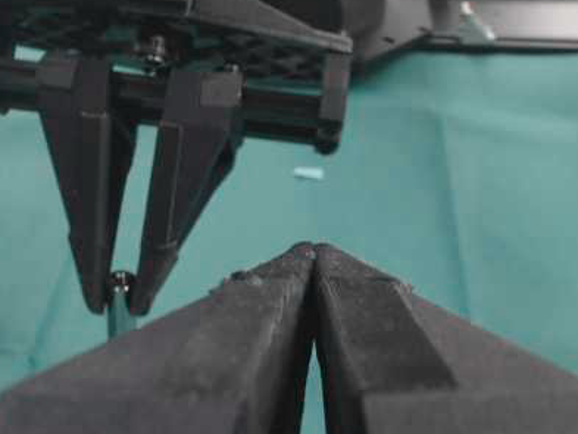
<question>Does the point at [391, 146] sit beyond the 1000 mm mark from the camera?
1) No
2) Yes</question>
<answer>1</answer>
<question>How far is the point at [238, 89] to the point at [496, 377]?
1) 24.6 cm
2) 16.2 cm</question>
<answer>1</answer>
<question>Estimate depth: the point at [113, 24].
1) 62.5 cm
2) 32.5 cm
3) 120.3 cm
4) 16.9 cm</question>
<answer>2</answer>
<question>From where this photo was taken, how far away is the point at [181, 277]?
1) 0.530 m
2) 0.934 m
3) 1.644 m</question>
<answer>1</answer>
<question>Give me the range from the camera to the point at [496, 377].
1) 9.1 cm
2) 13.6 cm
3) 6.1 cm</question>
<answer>3</answer>
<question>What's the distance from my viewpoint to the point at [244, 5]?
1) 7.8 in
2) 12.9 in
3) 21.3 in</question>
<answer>2</answer>
